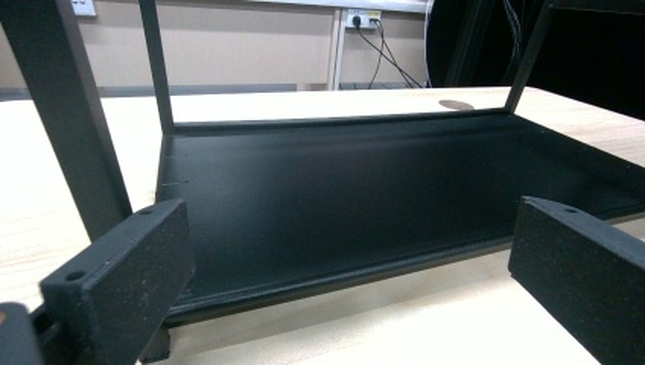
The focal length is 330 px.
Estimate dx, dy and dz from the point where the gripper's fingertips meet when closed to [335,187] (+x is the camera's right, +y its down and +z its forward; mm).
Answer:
(-2, -3, 89)

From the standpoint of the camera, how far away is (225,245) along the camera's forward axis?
152mm

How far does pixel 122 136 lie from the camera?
27.7cm

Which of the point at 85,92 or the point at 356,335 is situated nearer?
the point at 85,92

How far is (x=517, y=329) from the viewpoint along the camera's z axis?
0.14 metres

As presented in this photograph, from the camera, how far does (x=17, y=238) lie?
174mm

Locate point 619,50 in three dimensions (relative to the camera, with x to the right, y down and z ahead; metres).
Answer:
(0.833, -0.366, 0.912)

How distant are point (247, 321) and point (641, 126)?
0.54m

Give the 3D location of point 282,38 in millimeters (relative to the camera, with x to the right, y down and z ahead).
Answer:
(-166, -621, 1422)

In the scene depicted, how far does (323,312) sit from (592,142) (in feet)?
1.24

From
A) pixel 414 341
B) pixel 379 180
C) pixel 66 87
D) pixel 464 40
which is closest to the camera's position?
pixel 66 87

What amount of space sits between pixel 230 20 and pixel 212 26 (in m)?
0.08

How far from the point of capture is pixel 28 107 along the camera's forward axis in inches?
12.69

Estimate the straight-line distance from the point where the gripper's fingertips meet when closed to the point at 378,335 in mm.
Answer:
61

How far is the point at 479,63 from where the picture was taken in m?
1.33

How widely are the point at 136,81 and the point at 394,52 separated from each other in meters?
1.17

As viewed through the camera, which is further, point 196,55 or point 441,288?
point 196,55

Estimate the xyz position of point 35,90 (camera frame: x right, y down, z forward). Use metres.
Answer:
(-0.058, -0.019, 0.066)

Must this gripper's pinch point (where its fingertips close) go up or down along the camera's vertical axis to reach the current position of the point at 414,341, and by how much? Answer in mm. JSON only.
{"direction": "down", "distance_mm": 58}

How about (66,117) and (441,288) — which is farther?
(441,288)

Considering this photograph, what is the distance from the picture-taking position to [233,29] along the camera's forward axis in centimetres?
134.8

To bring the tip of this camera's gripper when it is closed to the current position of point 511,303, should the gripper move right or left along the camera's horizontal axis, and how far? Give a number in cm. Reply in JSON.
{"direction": "right", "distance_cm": 7.9}

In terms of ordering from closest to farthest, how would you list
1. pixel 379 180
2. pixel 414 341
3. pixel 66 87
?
pixel 66 87
pixel 414 341
pixel 379 180

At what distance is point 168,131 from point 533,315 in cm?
25.3

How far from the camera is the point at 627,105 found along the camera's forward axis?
3.057ft

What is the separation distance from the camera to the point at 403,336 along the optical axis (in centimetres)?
13.5

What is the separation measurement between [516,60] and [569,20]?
0.23 meters
